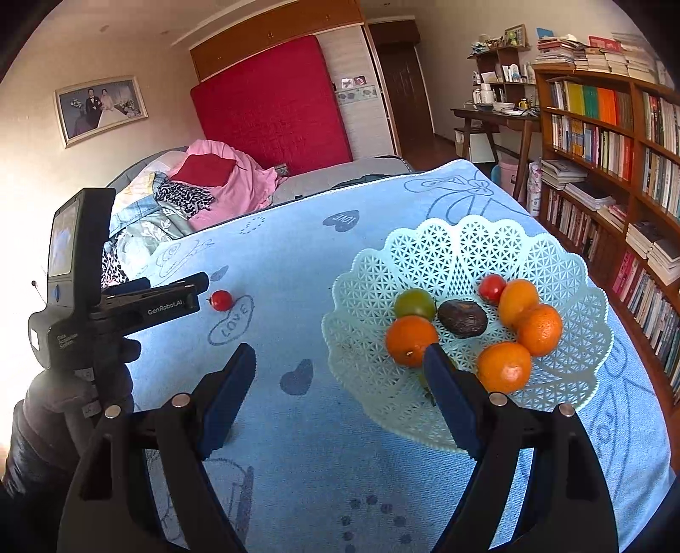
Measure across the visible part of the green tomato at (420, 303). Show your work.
True span ≈ 3.4 cm
Endpoints: (394, 302), (435, 305)
Apparent span = sqrt((435 - 394)^2 + (305 - 302)^2) = 41 px
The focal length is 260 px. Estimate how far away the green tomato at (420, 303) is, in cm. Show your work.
Depth = focal length * true span / apparent span = 260 * 3.4 / 41 = 21.6 cm
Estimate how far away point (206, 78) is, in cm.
250.0
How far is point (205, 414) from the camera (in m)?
0.07
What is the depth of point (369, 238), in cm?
35.0
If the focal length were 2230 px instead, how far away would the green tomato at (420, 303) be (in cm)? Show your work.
Depth = focal length * true span / apparent span = 2230 * 3.4 / 41 = 184.9 cm
